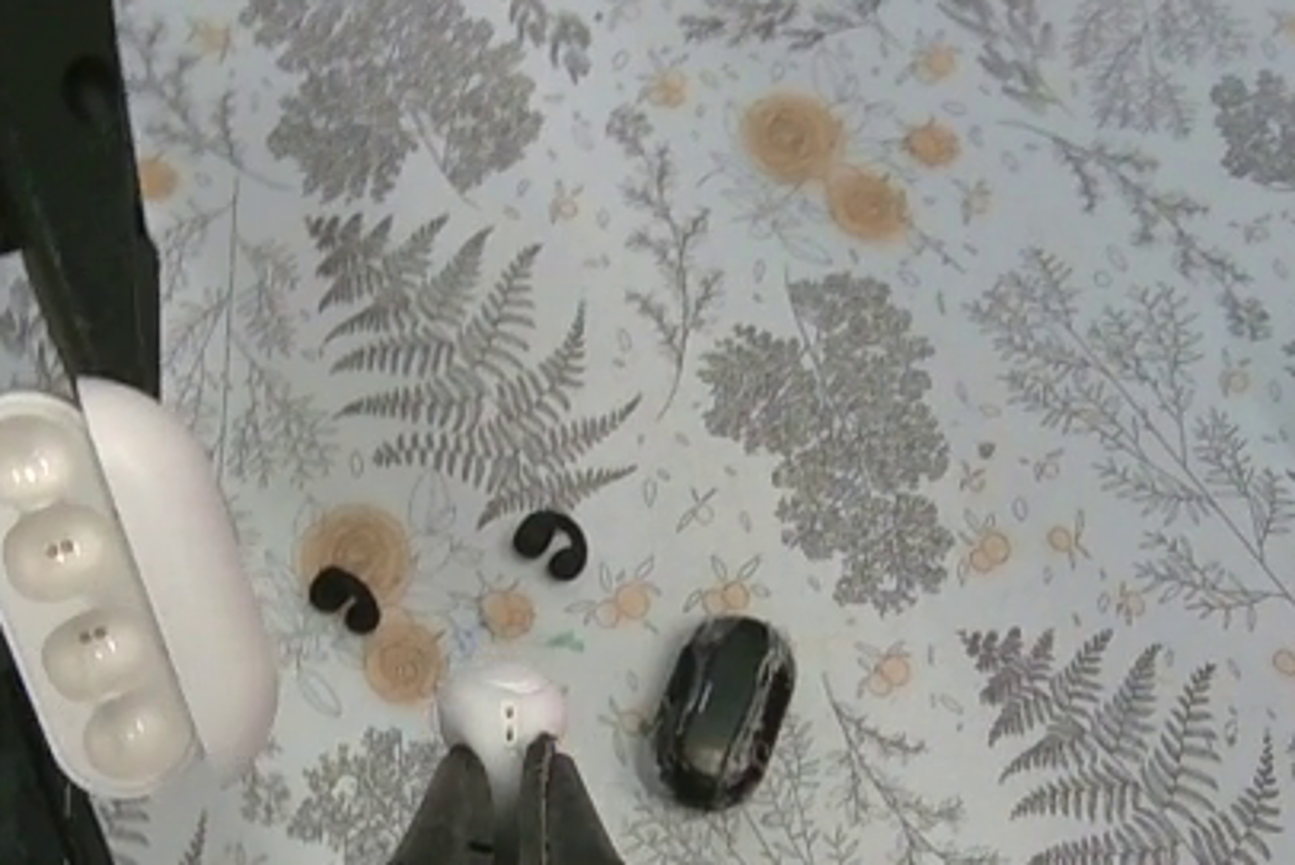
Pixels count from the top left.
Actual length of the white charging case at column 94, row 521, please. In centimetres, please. I'd guess 6.2 centimetres.
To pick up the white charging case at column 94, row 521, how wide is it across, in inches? About 1.5 inches, judging by the image.
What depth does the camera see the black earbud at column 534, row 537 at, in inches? About 17.2 inches.
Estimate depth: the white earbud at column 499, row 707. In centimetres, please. The camera is 14.6 centimetres from the white earbud at column 499, row 707.
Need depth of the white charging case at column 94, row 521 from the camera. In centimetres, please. The camera is 19.1 centimetres from the white charging case at column 94, row 521.
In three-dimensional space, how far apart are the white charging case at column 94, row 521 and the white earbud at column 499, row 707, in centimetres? approx 8.1 centimetres
